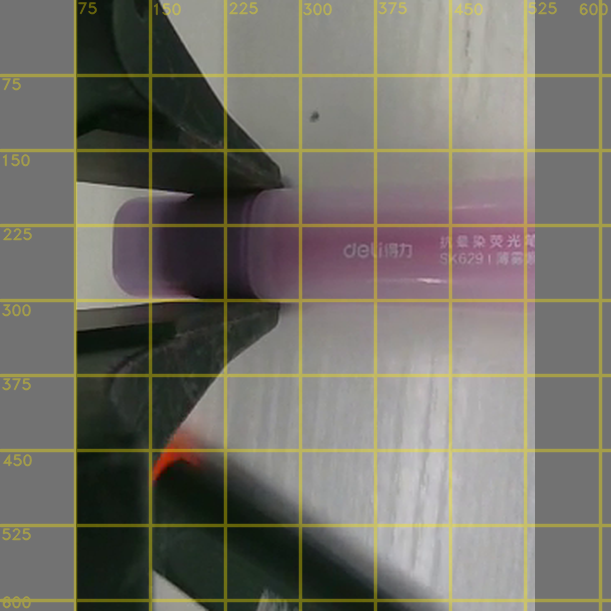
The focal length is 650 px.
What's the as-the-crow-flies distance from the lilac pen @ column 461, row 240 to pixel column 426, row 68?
Around 4.0 cm, point to point.

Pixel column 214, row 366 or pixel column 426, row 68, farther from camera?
Pixel column 426, row 68 is more distant.

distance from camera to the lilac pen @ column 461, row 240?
Approximately 11.3 cm.

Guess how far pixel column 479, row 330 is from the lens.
Approximately 12.7 cm.

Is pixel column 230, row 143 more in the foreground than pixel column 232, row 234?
Yep

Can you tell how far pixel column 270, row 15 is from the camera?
The depth is 14.7 cm.

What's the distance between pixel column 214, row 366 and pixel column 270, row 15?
About 8.8 cm, straight-line.

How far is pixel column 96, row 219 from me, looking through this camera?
It's about 17.9 cm away.

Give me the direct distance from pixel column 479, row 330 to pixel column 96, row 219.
Just about 10.9 cm.

